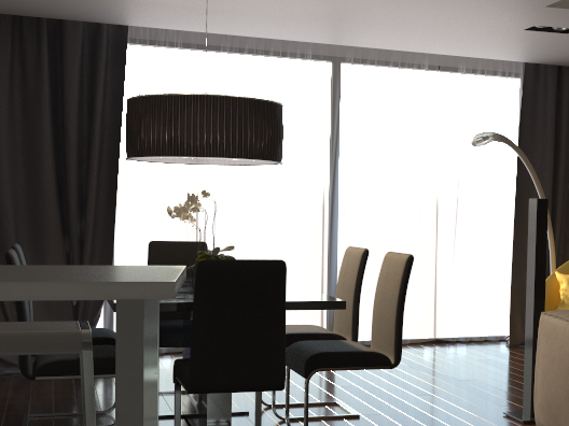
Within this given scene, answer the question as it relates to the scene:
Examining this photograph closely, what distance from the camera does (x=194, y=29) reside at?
7164mm

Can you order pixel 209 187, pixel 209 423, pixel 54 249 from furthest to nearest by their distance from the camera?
1. pixel 209 187
2. pixel 54 249
3. pixel 209 423

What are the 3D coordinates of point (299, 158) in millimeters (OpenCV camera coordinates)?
(127, -453, 7994)

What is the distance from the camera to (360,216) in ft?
27.0

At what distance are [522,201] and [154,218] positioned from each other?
322 cm

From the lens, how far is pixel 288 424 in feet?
16.1

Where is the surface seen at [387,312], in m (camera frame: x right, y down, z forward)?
(0.52, 0.51, 4.79)

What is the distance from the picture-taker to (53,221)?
23.6 feet

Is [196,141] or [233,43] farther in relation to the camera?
[233,43]

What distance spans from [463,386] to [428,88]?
3.10 m

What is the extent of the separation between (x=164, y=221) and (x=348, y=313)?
2.67 m

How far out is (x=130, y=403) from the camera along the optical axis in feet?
7.01

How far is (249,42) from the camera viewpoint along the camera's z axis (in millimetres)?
7839

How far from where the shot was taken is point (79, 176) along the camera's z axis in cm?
730

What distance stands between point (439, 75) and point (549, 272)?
2050mm

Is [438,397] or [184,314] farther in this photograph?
[438,397]

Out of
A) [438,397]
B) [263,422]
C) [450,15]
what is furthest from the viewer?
[450,15]

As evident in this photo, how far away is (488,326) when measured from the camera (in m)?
8.66

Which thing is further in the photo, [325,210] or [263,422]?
[325,210]

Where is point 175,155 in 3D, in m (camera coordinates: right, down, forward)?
(-0.52, -0.27, 4.59)

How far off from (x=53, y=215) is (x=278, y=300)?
3.66 meters

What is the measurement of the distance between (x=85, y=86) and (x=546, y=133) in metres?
3.97

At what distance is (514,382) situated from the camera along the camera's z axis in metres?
6.51
